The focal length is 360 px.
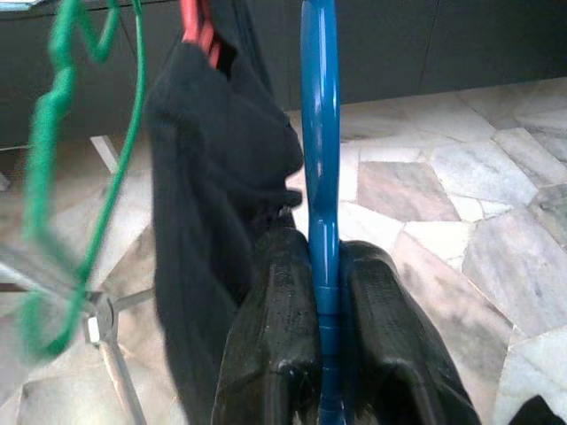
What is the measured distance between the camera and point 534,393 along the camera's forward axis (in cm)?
76.2

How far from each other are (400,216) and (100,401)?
926 mm

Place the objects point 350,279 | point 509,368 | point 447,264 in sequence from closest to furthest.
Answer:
point 350,279, point 509,368, point 447,264

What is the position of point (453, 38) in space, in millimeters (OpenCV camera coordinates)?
(462, -487, 984)

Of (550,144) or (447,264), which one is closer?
(447,264)

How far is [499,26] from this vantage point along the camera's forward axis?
97.0 centimetres

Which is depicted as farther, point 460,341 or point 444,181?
point 444,181

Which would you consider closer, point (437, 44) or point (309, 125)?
point (309, 125)

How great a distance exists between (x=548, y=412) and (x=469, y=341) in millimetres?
185

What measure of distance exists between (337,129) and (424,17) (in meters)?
1.036

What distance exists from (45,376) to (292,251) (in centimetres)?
103.2

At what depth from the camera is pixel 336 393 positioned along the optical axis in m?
0.072

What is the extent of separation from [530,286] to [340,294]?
3.481 feet

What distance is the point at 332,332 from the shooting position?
0.241ft

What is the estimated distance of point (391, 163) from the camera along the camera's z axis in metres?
1.264

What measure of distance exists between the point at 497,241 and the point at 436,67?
0.539 metres

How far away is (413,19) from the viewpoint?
92.7cm

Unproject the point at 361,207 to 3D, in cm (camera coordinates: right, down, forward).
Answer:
(23.8, -1.8, 113.3)

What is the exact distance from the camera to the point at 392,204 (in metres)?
1.133

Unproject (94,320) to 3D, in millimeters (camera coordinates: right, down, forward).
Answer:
(-299, 166, 548)

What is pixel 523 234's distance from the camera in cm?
102.8

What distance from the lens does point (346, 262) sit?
0.252ft

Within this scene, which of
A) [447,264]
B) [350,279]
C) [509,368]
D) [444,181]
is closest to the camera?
[350,279]
